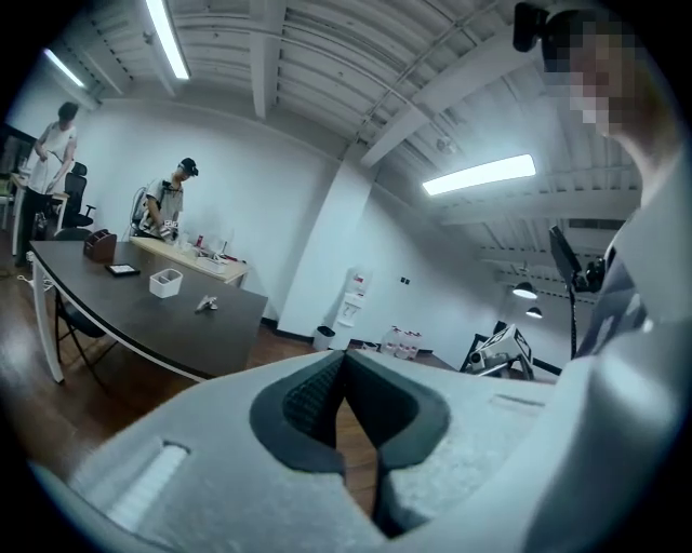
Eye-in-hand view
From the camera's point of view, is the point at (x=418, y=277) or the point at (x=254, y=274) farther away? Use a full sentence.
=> Looking at the point at (x=254, y=274) and the point at (x=418, y=277), the one further back is the point at (x=418, y=277).
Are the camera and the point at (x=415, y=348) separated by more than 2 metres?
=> Yep
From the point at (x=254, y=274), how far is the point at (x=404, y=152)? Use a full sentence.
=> The distance from the point at (x=254, y=274) to the point at (x=404, y=152) is 2.78 metres.
